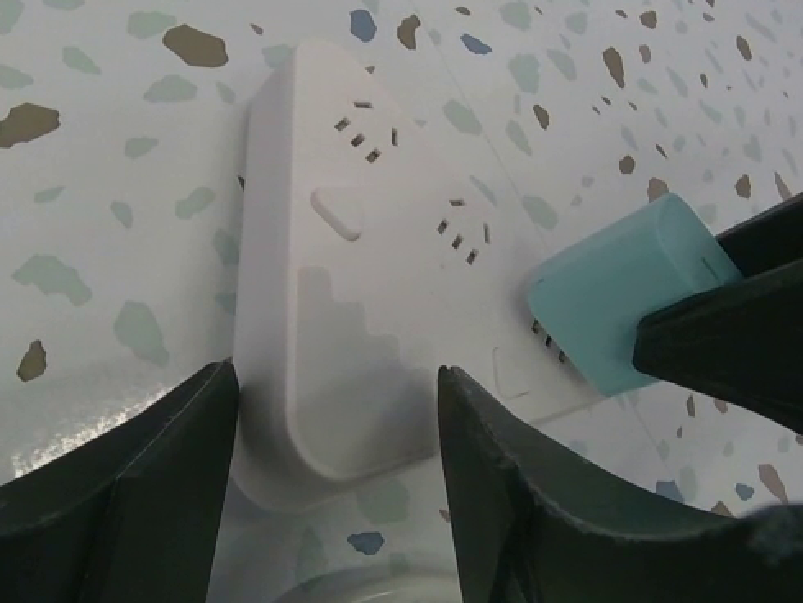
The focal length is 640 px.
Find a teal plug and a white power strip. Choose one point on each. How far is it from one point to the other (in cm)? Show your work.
Teal plug: pixel (653, 259), depth ≈ 15.0 cm
White power strip: pixel (384, 272), depth ≈ 16.6 cm
Difference across the image ≈ 6.3 cm
Depth difference = 16.6 - 15.0 = 1.6 cm
Straight-line distance = sqrt(difference across the image^2 + depth difference^2) = sqrt(6.3^2 + 1.6^2) = 6.5 cm
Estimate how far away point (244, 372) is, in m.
0.14
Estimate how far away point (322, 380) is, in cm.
14.0
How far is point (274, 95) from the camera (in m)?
0.19
